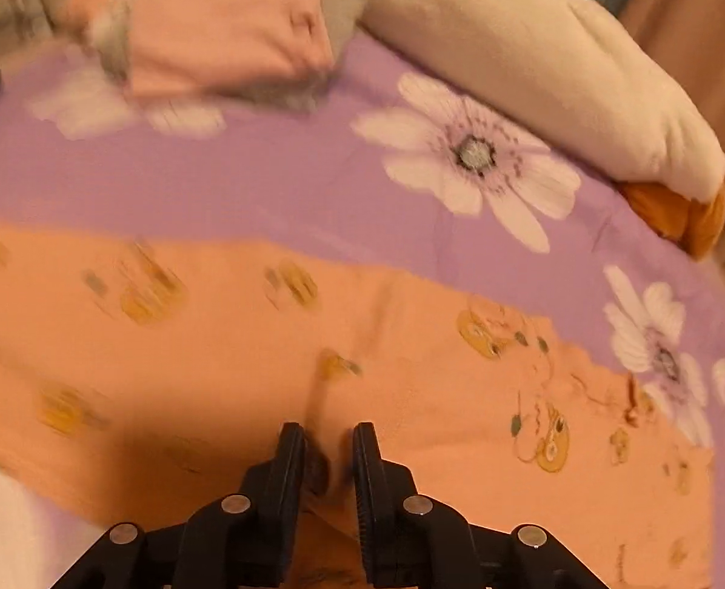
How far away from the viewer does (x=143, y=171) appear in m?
0.20

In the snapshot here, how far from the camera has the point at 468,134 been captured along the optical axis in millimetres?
367

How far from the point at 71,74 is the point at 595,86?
555 millimetres

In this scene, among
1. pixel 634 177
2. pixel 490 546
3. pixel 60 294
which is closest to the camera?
pixel 490 546

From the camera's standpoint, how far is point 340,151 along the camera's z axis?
0.960 ft

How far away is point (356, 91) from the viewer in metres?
0.37

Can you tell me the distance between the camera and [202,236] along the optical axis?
7.26 inches

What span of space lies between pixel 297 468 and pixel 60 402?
0.10 m

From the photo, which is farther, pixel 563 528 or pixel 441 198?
pixel 441 198

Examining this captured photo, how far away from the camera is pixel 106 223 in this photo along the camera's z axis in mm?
166

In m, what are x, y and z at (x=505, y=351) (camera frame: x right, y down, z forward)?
(0.082, 0.031, 0.202)

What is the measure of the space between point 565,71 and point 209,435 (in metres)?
0.43

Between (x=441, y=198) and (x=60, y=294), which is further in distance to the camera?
(x=441, y=198)

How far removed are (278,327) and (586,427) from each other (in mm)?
191

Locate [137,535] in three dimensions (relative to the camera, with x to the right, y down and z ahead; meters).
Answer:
(-0.045, 0.047, 0.053)

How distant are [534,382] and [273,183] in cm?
20.4

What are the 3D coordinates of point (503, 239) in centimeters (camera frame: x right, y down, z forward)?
(11.7, -4.8, 29.3)

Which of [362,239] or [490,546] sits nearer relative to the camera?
[490,546]

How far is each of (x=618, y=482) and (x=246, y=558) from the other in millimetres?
230

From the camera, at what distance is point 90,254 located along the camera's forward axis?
150mm

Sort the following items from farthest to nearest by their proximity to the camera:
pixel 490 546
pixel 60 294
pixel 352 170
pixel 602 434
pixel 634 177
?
pixel 634 177, pixel 352 170, pixel 602 434, pixel 60 294, pixel 490 546

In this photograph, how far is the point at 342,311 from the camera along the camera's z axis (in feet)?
0.58

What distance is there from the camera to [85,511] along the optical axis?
0.272 ft
